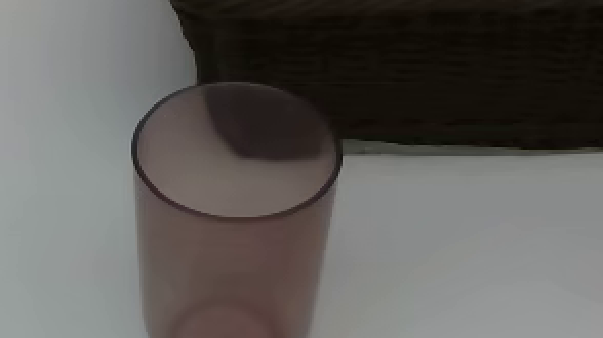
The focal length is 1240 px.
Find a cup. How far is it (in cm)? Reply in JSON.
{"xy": [234, 232], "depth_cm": 39.5}
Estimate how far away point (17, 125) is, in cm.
55.9
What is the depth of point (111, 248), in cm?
51.1
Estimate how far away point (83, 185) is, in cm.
53.4
